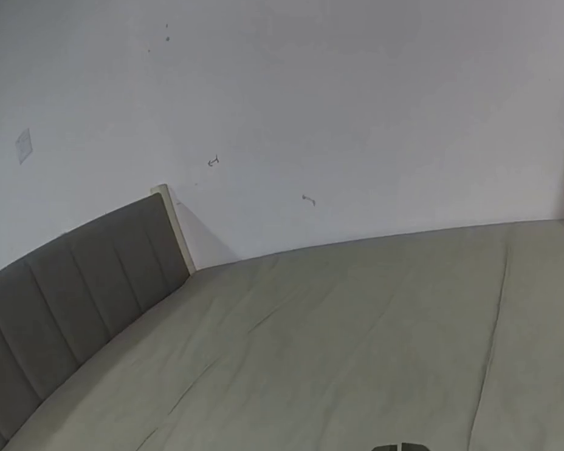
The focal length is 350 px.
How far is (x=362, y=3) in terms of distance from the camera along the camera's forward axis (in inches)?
37.80

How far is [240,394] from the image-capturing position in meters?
0.51

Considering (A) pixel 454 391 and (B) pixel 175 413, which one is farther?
(B) pixel 175 413

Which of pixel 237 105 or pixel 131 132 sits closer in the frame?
pixel 237 105

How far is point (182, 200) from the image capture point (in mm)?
1422

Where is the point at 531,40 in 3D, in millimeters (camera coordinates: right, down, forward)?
(668, -619, 775)

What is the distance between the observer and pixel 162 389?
0.61 metres

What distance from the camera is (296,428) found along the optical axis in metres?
0.40

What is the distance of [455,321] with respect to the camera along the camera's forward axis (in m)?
0.51

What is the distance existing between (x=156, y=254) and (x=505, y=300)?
1177 mm

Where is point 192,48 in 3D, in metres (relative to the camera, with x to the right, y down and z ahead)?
(-0.376, -0.670, 1.229)

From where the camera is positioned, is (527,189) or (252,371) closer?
(252,371)

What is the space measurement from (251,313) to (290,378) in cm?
31.7

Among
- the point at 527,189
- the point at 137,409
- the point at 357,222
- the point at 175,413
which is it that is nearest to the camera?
the point at 175,413

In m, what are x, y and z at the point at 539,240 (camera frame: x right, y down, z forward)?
(0.652, 0.010, 0.716)

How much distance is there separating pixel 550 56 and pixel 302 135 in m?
0.83

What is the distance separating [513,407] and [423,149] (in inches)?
33.90

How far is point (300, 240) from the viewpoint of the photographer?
1.26m

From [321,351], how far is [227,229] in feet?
2.91

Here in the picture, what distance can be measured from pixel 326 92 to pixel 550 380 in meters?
1.01

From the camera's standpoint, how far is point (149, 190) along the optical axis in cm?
147.4

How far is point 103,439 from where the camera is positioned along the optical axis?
20.20 inches

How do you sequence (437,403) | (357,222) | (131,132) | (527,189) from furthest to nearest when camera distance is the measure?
(131,132), (357,222), (527,189), (437,403)
